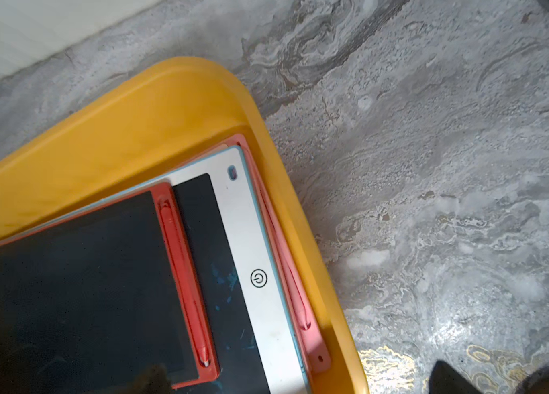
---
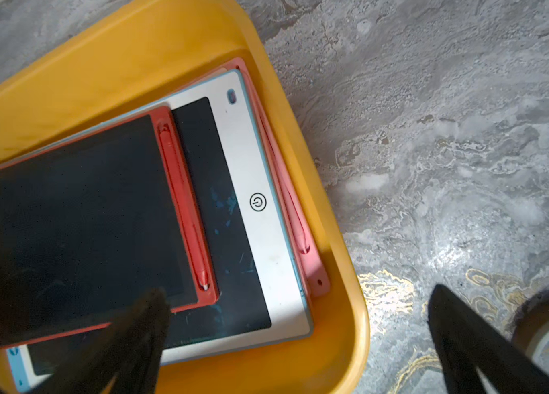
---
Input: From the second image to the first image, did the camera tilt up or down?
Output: up
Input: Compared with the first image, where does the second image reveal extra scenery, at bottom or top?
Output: bottom
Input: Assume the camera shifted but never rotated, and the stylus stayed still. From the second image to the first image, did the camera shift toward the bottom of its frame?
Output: no
